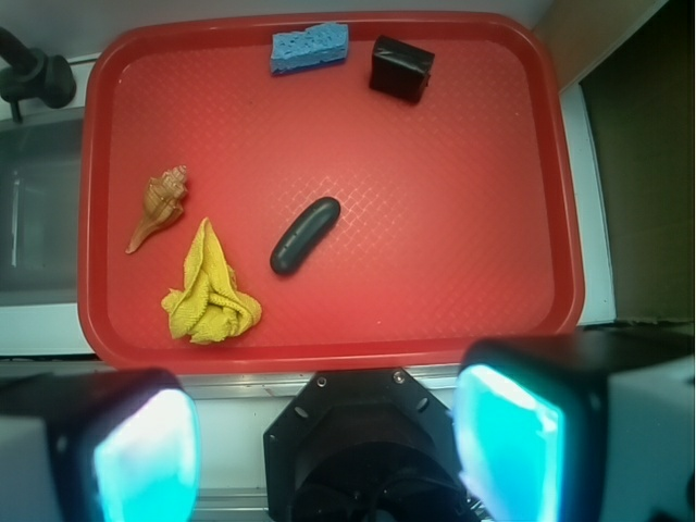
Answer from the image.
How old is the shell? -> Can't tell from a photo.
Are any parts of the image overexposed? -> Yes, the glowing cyan gripper areas.
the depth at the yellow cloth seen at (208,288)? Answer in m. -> 0.264 m
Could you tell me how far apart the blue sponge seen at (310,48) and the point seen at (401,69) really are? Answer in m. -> 0.079 m
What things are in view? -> A red tray holding a blue sponge, a black block, a brown spiral shell, a yellow cloth and a dark elongated object, with gripper parts at the bottom edge.
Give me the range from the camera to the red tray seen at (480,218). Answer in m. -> 0.297 m
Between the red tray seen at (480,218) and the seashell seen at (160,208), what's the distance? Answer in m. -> 0.260 m
